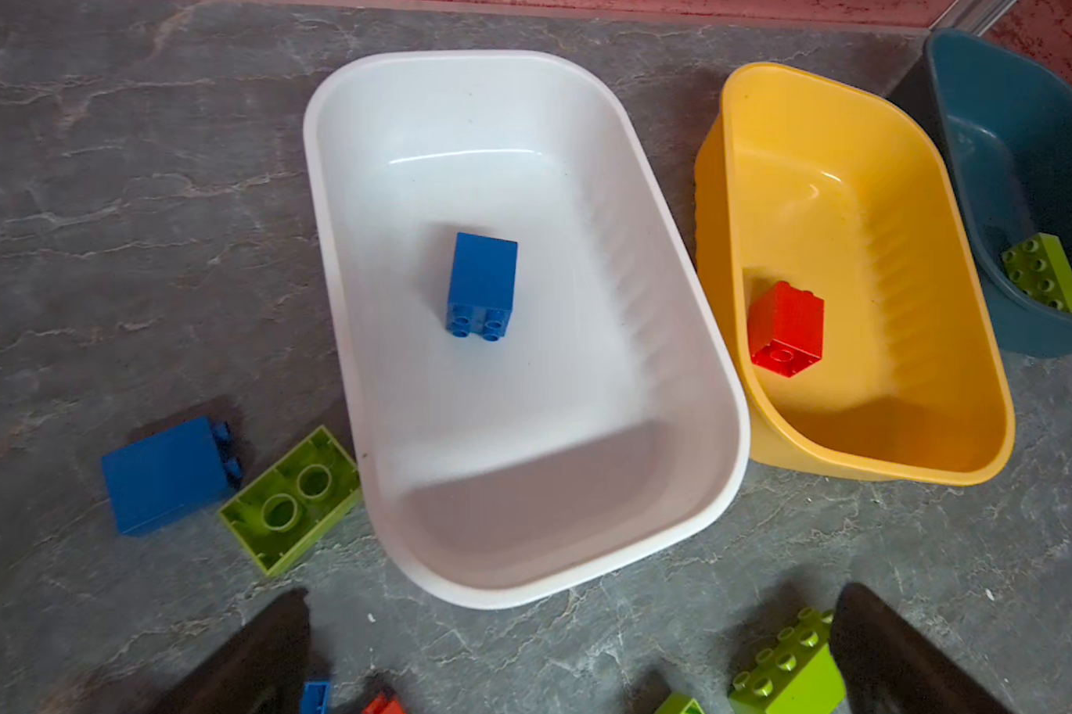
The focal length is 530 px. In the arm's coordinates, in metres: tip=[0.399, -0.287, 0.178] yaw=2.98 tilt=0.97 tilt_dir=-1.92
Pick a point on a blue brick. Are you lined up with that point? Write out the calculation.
Blue brick: at (481, 285)
Spot straight below the gripper: (491, 616)
Error right in the image ≈ -0.010 m
Error up in the image ≈ 0.136 m
Image right, in the arm's axes = (cos(yaw), sin(yaw)) = (cos(2.98), sin(2.98)) = (-0.987, 0.161)
Image up, in the arm's axes = (-sin(yaw), cos(yaw)) = (-0.161, -0.987)
Move = error right × image right + error up × image up = -0.010 × (-0.987, 0.161) + 0.136 × (-0.161, -0.987) = (-0.012, -0.136) m
New position = tip + move = (0.399, -0.287) + (-0.012, -0.136) = (0.387, -0.423) m
Length of the move = √((-0.012)² + (-0.136)²) = 0.137 m
Lined up (within 0.02 m)? 0.137 ≥ 0.02, so no
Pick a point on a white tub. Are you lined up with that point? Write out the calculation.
White tub: at (639, 337)
Spot straight below the gripper: (491, 616)
Error right in the image ≈ 0.082 m
Error up in the image ≈ 0.130 m
Image right, in the arm's axes = (cos(yaw), sin(yaw)) = (cos(2.98), sin(2.98)) = (-0.987, 0.161)
Image up, in the arm's axes = (-sin(yaw), cos(yaw)) = (-0.161, -0.987)
Move = error right × image right + error up × image up = 0.082 × (-0.987, 0.161) + 0.130 × (-0.161, -0.987) = (-0.102, -0.115) m
New position = tip + move = (0.399, -0.287) + (-0.102, -0.115) = (0.297, -0.402) m
Length of the move = √((-0.102)² + (-0.115)²) = 0.154 m
Lined up (within 0.02 m)? 0.154 ≥ 0.02, so no
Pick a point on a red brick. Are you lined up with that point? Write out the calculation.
Red brick: at (786, 329)
Spot straight below the gripper: (491, 616)
Error right in the image ≈ 0.164 m
Error up in the image ≈ 0.133 m
Image right, in the arm's axes = (cos(yaw), sin(yaw)) = (cos(2.98), sin(2.98)) = (-0.987, 0.161)
Image up, in the arm's axes = (-sin(yaw), cos(yaw)) = (-0.161, -0.987)
Move = error right × image right + error up × image up = 0.164 × (-0.987, 0.161) + 0.133 × (-0.161, -0.987) = (-0.183, -0.105) m
New position = tip + move = (0.399, -0.287) + (-0.183, -0.105) = (0.216, -0.392) m
Length of the move = √((-0.183)² + (-0.105)²) = 0.211 m
Lined up (within 0.02 m)? 0.211 ≥ 0.02, so no
